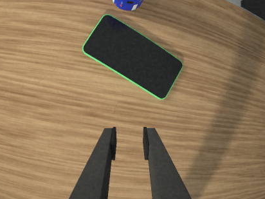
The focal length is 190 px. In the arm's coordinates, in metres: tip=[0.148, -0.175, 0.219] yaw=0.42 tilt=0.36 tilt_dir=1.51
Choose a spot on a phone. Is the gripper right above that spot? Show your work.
Phone: at (132, 56)
Spot straight below the gripper: (109, 104)
Offset right in the image ≈ 0.038 m
Offset up in the image ≈ 0.077 m
Image right, in the arm's axes = (cos(yaw), sin(yaw)) = (cos(0.42), sin(0.42)) = (0.913, 0.408)
Image up, in the arm's axes = (-sin(yaw), cos(yaw)) = (-0.408, 0.913)
Move = offset right × image right + offset up × image up = 0.038 × (0.913, 0.408) + 0.077 × (-0.408, 0.913) = (0.003, 0.086) m
New position = tip + move = (0.148, -0.175) + (0.003, 0.086) = (0.151, -0.089) m
Length of the move = √(0.003² + 0.086²) = 0.086 m
Lined up (within 0.02 m)? 0.086 ≥ 0.02, so no
